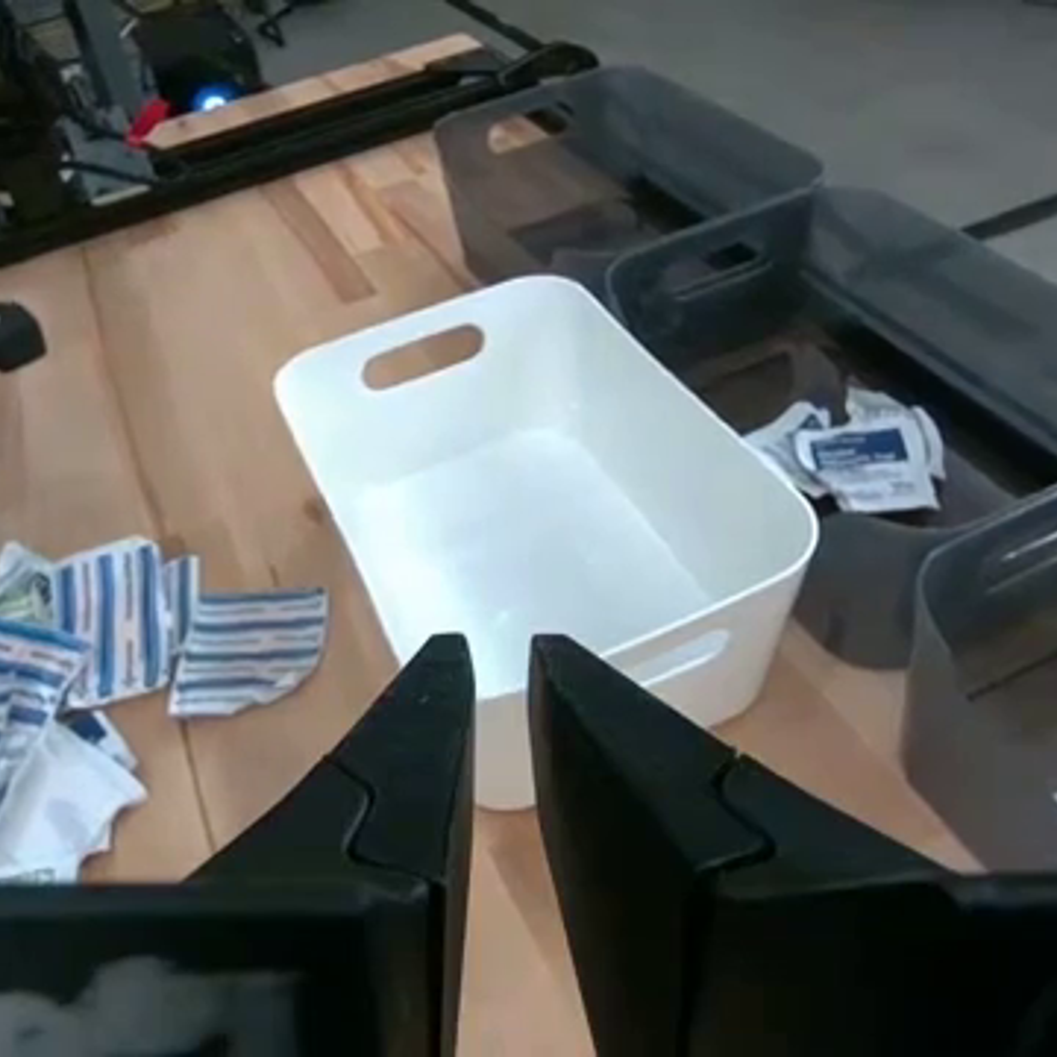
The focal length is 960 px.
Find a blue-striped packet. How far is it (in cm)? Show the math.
Pixel: (253, 644)
Opposite edges: (184, 656), (322, 651)
Size in the image = sqrt((322 - 184)^2 + (656 - 651)^2) = 138 px
True size ≈ 5.7 cm
Depth = focal length * true size / size in the image = 960 * 5.7 / 138 = 39.7 cm
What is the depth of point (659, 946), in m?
0.07
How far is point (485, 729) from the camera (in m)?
0.28
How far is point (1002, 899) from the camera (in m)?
0.04
